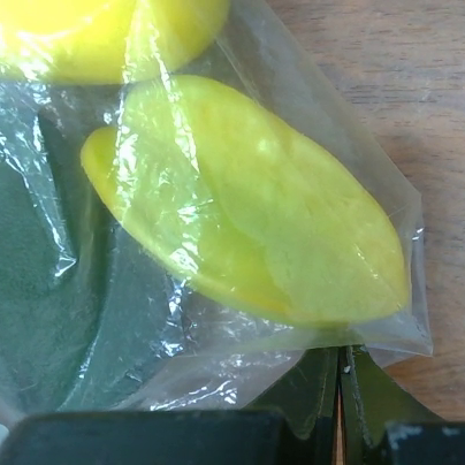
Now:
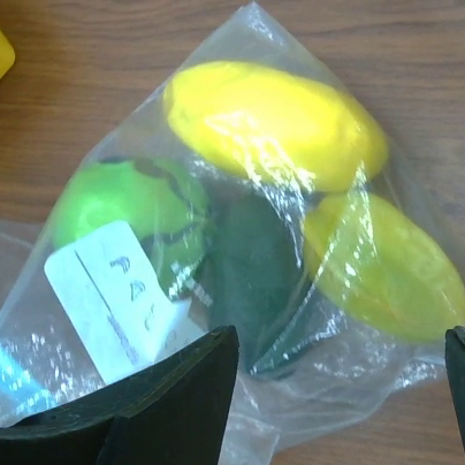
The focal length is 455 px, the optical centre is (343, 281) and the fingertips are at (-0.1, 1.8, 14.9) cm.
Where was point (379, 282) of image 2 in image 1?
[237, 250]
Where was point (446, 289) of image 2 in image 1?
[363, 243]
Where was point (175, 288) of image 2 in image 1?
out of view
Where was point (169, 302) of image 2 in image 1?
out of view
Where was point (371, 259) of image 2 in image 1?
[208, 206]
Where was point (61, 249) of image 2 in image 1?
out of view
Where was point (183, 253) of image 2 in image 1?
out of view
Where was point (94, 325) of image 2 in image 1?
out of view
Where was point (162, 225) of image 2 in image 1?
out of view
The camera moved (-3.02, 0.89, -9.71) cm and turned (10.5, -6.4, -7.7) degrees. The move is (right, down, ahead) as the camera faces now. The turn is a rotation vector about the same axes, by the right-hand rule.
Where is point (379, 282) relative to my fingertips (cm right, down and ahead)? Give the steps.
In image 1: (237, 250)
Lens distortion: small
Corrected for the turn = (237, 250) rotated by (-10.5, 6.4, 7.7) degrees = (289, 323)
Shift in x = 289 - 379 = -90 px
Pixels from centre = 289 - 343 = -54 px
Depth = (focal length × move right - pixels from centre × move ahead) / shift = (455 × (-3.02) - (-54) × (-9.71)) / (-90) = (-1374.1 - 524.34) / (-90) = -1898.44 / (-90) = 21.1 cm
Right of the camera = (x - centre x) × depth / focal length = (379 - 343) × 21.1 / 455 = 1.7 cm
Down from the camera = (y - centre y) × depth / focal length = (282 - 281) × 21.1 / 455 = 0.0 cm
From the fingertips = (right, down, depth) - fingertips = (1.7, 0.0, 21.1) - (-0.1, 1.8, 14.9) = (1.8, -1.8, 6.2) cm
Between the fingers? no
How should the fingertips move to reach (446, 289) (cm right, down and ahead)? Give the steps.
In image 1: (363, 243)
Lens distortion: small
Corrected for the turn = (363, 243) rotated by (-10.5, 6.4, 7.7) degrees = (414, 333)
Shift in y = 333 - 289 = 44 px
Pixels from centre = 333 - 281 = 52 px
Depth = (focal length × move down - pixels from centre × move ahead) / shift = (455 × 0.89 - 52 × (-9.71)) / 44 = (404.95 - (-504.92)) / 44 = 909.87 / 44 = 20.7 cm
Right of the camera = (x - centre x) × depth / focal length = (446 - 343) × 20.7 / 455 = 4.7 cm
Down from the camera = (y - centre y) × depth / focal length = (289 - 281) × 20.7 / 455 = 0.4 cm
From the fingertips = (right, down, depth) - fingertips = (4.7, 0.4, 20.7) - (-0.1, 1.8, 14.9) = (4.8, -1.4, 5.8) cm
Between the fingers? no
